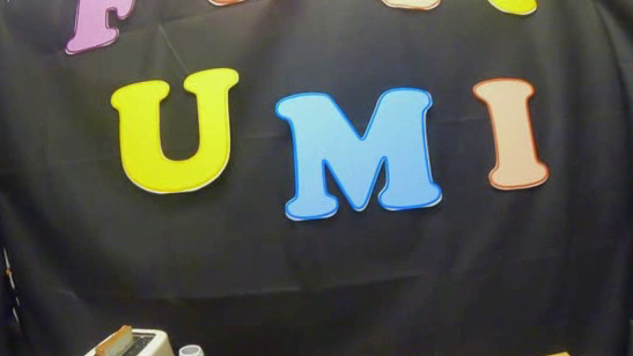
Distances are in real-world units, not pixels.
Operator: how far apart pixel 359,94 and pixel 81,20
Robot: About 0.766m, straight-line.
Operator: Tell me the distance from the viewpoint to pixel 359,94.
Robot: Maybe 0.807m.
Operator: How far does pixel 444,97 lie from the point of view of this shot?
Robot: Close to 0.814m.
Operator: Give me the range from the camera to pixel 374,236.
Robot: Approximately 0.805m.
Operator: In this picture, how far from the camera is pixel 81,20?
Robot: Close to 0.785m.
Operator: what is distance of pixel 325,132 to the camera
Robot: Looks like 0.802m.
